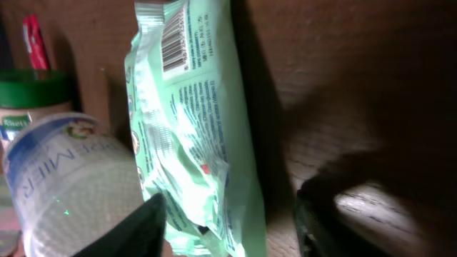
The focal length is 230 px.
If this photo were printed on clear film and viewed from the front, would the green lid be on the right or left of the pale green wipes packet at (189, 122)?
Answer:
left
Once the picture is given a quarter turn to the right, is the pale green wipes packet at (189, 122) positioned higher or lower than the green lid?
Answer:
lower
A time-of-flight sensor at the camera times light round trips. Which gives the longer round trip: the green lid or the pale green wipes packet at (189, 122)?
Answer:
the green lid
